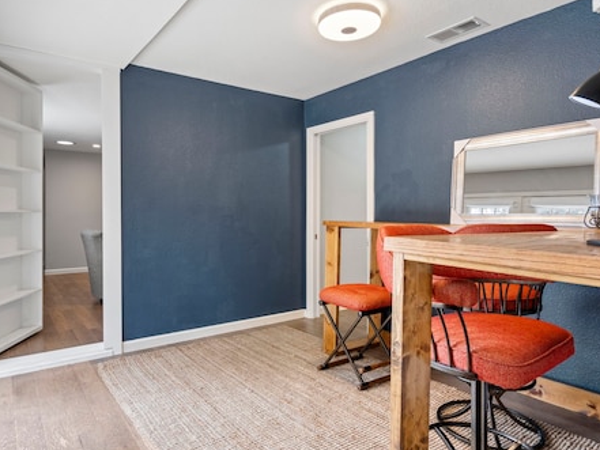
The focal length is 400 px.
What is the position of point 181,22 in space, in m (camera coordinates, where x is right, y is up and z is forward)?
(-0.78, 1.32, 2.55)

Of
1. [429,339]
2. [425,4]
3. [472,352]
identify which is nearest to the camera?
[429,339]

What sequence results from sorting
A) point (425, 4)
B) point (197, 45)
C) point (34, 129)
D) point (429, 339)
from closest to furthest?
1. point (429, 339)
2. point (425, 4)
3. point (197, 45)
4. point (34, 129)

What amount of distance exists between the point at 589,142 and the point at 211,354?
2887 mm

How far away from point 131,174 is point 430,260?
2.90 meters

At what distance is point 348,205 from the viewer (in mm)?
4849

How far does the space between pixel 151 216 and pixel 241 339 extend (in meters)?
1.32

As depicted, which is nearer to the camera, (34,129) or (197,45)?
(197,45)

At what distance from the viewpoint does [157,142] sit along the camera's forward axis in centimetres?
337

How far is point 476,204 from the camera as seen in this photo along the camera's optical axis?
2.95 meters

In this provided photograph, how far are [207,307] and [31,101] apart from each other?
2.48 metres

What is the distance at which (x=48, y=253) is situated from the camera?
7.04 m

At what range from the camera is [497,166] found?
282 centimetres

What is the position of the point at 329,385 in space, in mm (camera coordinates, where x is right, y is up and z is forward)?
(181, -1023, 2631)

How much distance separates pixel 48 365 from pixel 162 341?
86 cm

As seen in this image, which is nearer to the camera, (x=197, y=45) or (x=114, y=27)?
(x=114, y=27)

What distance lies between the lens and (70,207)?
7.26 meters

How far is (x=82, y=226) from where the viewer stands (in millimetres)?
7371

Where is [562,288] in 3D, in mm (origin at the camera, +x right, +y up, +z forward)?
(1547, -377, 2538)

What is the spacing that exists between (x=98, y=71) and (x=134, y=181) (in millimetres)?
902

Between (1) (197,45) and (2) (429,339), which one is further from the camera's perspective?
(1) (197,45)

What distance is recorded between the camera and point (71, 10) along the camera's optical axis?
224 cm

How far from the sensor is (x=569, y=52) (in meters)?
2.48
